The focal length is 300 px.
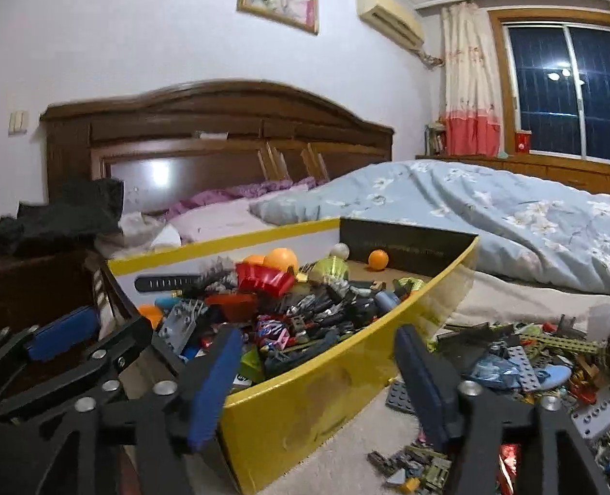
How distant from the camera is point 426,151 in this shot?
2533 mm

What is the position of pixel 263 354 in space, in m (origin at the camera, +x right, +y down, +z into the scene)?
(-0.029, 0.074, 0.196)

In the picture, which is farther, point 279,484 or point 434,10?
point 434,10

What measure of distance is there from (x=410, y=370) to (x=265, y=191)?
111.7 centimetres

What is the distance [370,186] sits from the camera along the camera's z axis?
965 mm

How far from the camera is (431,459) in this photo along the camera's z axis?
14.6 centimetres

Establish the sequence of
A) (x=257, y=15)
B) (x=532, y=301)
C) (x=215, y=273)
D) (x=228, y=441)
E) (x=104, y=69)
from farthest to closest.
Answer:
(x=257, y=15) > (x=104, y=69) > (x=532, y=301) > (x=215, y=273) > (x=228, y=441)

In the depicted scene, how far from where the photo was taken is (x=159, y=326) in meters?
0.265

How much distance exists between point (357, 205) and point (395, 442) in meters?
0.714

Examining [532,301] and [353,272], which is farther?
[353,272]

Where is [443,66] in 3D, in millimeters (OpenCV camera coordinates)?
(1358, -1807, 2303)

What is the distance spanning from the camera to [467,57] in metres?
1.968

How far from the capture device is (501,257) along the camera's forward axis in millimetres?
488

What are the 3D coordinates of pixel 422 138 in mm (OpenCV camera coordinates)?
(1084, -1025, 2478)

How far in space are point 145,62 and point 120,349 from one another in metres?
1.269

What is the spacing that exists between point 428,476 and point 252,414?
0.401ft

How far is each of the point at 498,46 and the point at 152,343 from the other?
3.219 metres

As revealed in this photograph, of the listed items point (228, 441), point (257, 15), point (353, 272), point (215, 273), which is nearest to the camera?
point (228, 441)

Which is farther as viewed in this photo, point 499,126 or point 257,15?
point 499,126

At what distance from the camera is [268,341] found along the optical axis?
20.3cm

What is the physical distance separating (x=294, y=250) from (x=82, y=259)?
1.778ft

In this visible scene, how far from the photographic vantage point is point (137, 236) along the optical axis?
2.369 feet

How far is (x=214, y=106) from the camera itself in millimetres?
1117
